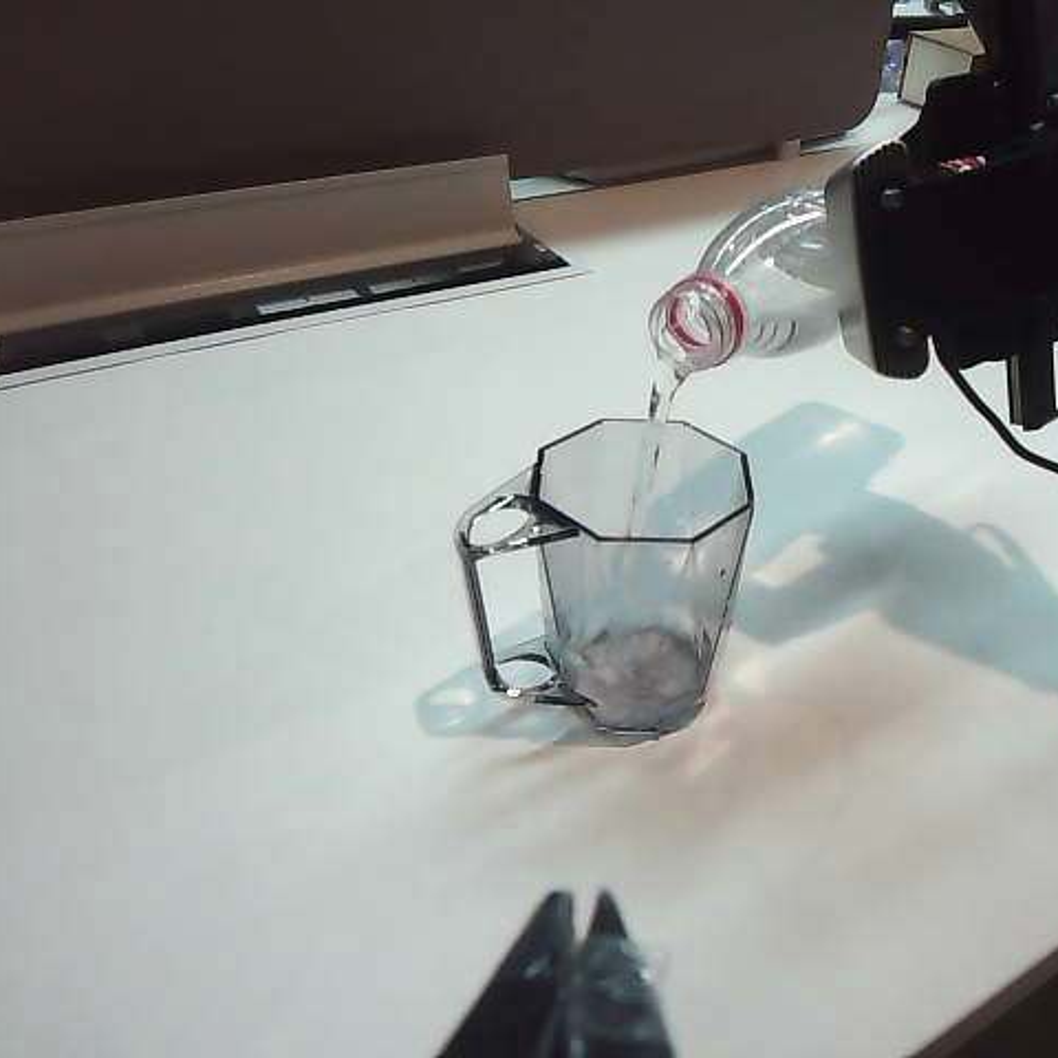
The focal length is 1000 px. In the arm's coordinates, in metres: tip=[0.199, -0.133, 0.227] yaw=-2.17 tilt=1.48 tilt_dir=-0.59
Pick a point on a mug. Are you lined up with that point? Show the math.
Mug: pixel (640, 563)
Spot straight below the gripper: below the image
Error right in the image ~ -0.004 m
Error up in the image ~ 0.214 m
Image right, in the arm's axes = (cos(yaw), sin(yaw)) = (cos(-2.17), sin(-2.17)) = (-0.564, -0.826)
Image up, in the arm's axes = (-sin(yaw), cos(yaw)) = (0.826, -0.564)
Move = error right * image right + error up * image up = -0.004 * (-0.564, -0.826) + 0.214 * (0.826, -0.564) = (0.179, -0.117) m
Goal = tip + move = (0.199, -0.133) + (0.179, -0.117) = (0.378, -0.250) m
Distance to move = sqrt(0.179**2 + (-0.117)**2) = 0.214 m
Lined up (within 0.02 m)? 0.214 >= 0.02, so no
